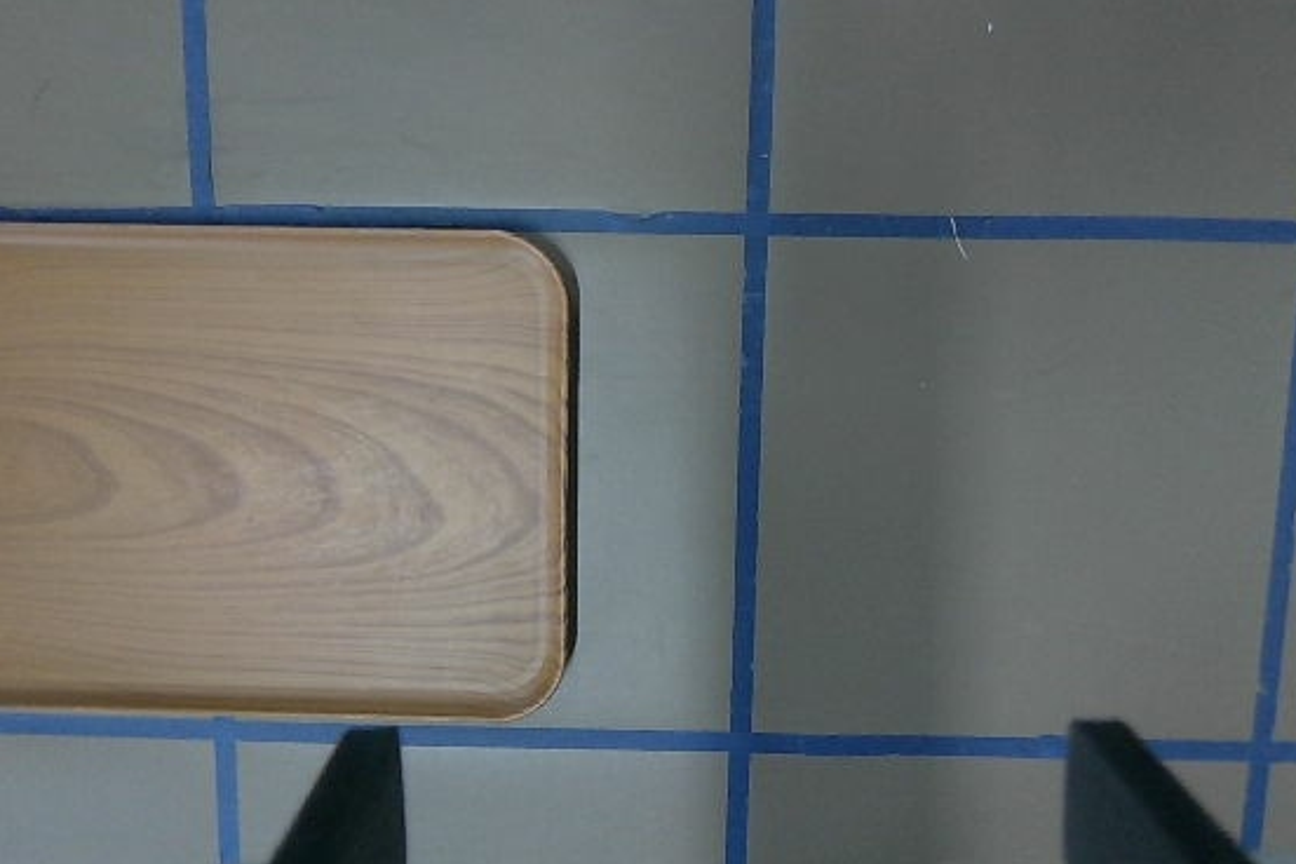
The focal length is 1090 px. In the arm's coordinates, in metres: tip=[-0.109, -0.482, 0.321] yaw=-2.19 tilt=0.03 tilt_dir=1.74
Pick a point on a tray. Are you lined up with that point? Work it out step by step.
Tray: at (210, 468)
Spot straight below the gripper: (688, 395)
Gap right in the image: about -0.215 m
Gap up in the image: about -0.031 m
Image right, in the arm's axes = (cos(yaw), sin(yaw)) = (cos(-2.19), sin(-2.19)) = (-0.580, -0.814)
Image up, in the arm's axes = (-sin(yaw), cos(yaw)) = (0.814, -0.580)
Move = gap right * image right + gap up * image up = -0.215 * (-0.580, -0.814) + (-0.031) * (0.814, -0.580) = (0.099, 0.193) m
Goal = tip + move = (-0.109, -0.482) + (0.099, 0.193) = (-0.010, -0.289) m
Length of the move = sqrt(0.099^2 + 0.193^2) = 0.217 m
Lined up (within 0.02 m)? 0.217 >= 0.02, so no
